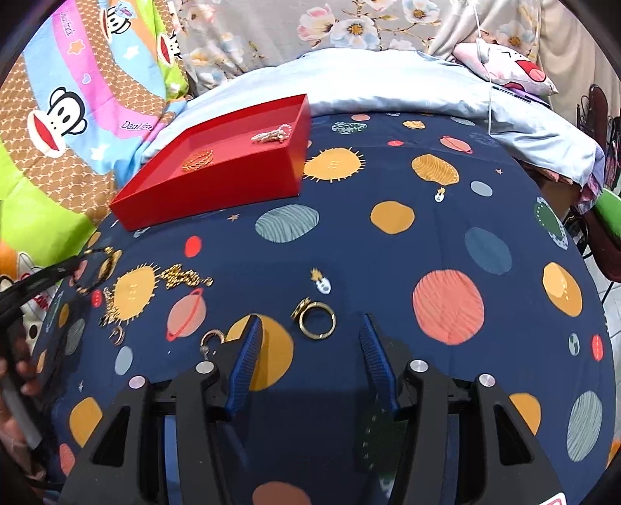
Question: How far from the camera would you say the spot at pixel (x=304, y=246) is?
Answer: 170 mm

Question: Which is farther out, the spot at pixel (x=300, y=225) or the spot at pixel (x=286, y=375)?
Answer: The spot at pixel (x=300, y=225)

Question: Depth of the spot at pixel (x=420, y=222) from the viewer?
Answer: 165 mm

